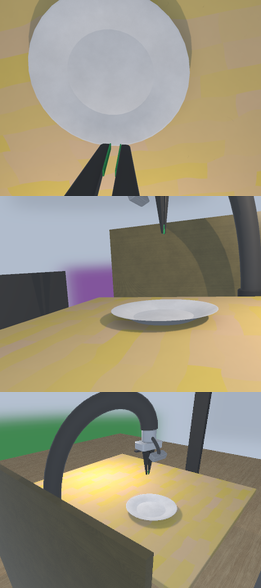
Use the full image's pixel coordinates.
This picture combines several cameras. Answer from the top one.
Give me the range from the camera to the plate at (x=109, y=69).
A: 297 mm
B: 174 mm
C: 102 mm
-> A
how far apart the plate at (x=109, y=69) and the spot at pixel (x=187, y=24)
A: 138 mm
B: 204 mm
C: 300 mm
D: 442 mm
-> A
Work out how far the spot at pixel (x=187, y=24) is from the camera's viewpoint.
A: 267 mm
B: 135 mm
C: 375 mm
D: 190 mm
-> A
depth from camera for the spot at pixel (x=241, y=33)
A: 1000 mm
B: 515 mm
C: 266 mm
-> C
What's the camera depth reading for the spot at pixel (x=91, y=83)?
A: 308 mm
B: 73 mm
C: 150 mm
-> A
